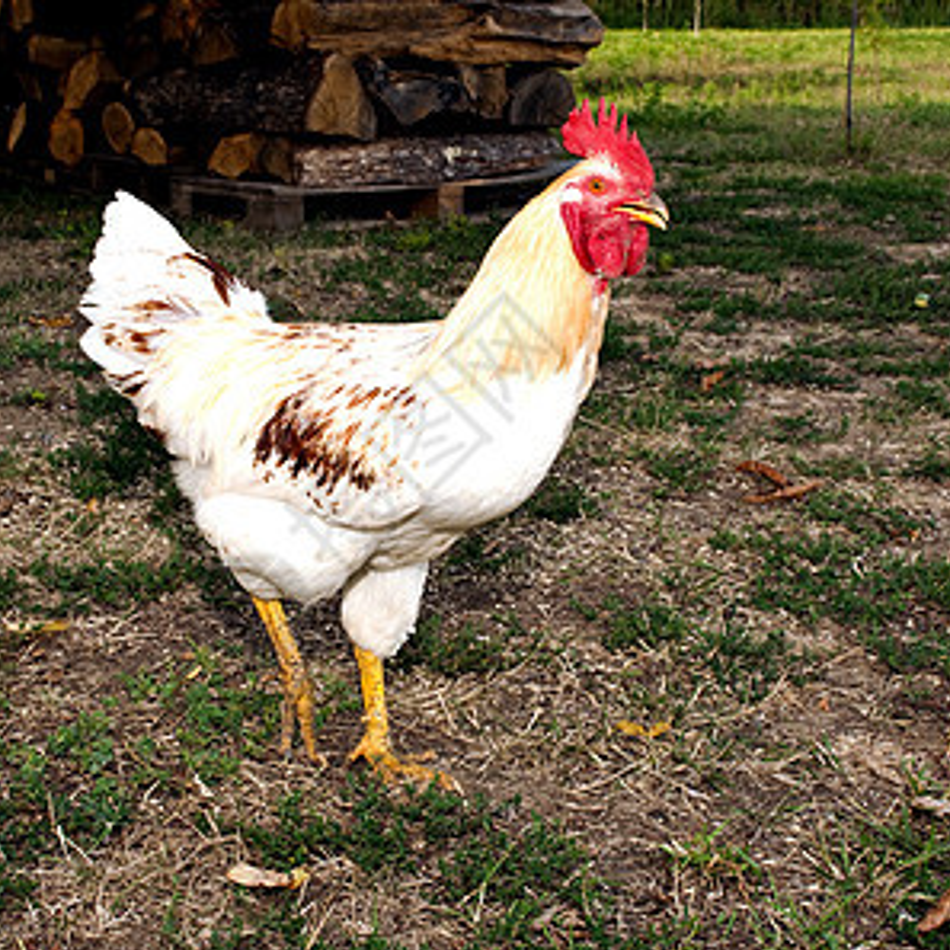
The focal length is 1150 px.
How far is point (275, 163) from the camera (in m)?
8.234
